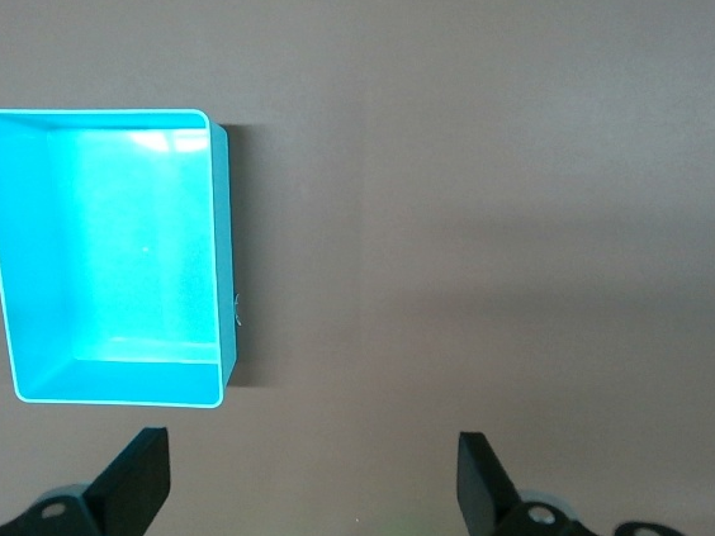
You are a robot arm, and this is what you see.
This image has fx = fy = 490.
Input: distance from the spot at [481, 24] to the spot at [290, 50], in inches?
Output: 9 inches
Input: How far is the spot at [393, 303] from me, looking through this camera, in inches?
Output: 24 inches
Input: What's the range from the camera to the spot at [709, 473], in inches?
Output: 26 inches
